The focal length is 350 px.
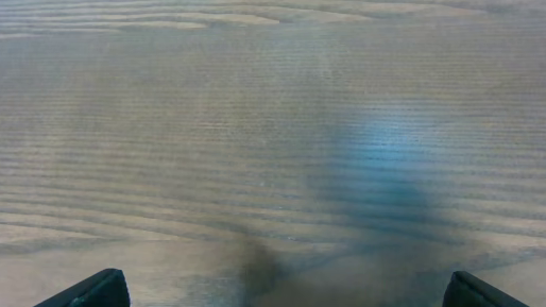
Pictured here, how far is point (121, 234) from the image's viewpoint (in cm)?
19.8

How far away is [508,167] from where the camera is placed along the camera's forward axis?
0.629 feet

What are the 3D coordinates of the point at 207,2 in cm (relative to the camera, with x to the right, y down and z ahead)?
(-5.6, -13.0, 30.4)

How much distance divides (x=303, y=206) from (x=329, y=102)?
76 millimetres

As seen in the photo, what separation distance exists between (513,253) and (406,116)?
97mm

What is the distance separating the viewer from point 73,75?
274 millimetres

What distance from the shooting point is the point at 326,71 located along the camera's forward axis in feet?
0.804

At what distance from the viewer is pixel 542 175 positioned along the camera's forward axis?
0.187 meters

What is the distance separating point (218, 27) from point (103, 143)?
0.129 meters

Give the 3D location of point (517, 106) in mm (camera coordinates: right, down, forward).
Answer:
(154, -29, 212)

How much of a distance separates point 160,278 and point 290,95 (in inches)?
5.50

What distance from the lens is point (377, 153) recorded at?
0.206 metres

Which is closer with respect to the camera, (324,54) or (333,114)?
(333,114)

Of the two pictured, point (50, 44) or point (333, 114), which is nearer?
point (333, 114)

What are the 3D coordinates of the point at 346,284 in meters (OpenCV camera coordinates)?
(0.037, 0.066, 0.170)

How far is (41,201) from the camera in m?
0.217

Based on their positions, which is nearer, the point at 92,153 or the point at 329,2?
the point at 92,153

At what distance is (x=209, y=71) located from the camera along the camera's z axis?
0.849 ft

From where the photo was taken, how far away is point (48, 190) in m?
0.220

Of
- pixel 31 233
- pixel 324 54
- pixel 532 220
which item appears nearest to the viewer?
pixel 532 220

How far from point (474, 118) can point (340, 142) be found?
0.085 meters

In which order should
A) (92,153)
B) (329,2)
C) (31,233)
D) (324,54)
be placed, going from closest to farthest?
(31,233) → (92,153) → (324,54) → (329,2)

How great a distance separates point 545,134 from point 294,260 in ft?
0.547
